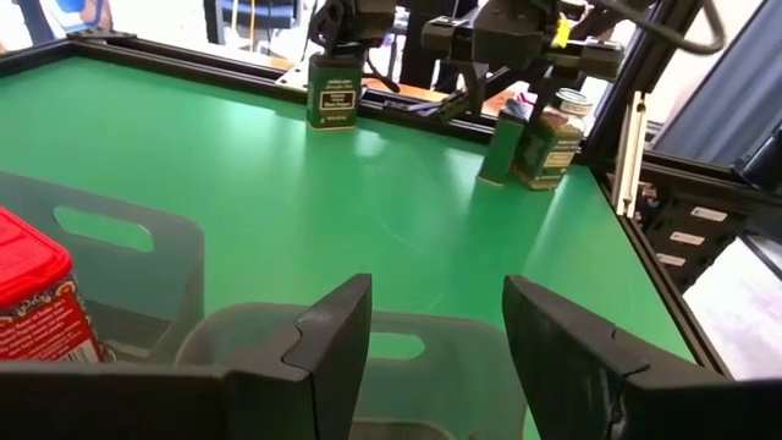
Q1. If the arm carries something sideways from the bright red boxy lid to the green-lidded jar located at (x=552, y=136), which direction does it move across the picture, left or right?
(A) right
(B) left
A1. A

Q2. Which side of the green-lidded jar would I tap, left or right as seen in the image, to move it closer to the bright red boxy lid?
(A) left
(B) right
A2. B

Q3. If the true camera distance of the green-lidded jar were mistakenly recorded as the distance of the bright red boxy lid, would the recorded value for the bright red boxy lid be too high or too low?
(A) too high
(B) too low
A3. A

